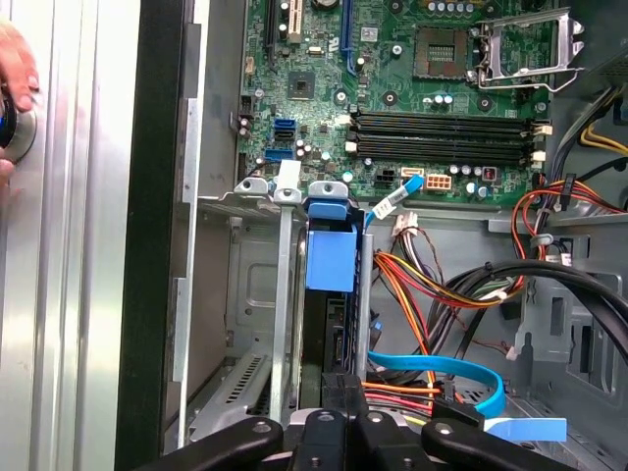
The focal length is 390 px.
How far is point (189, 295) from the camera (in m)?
0.17
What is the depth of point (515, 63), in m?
0.30
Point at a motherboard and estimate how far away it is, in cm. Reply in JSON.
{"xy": [360, 90], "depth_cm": 30.9}
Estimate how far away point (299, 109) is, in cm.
31.1
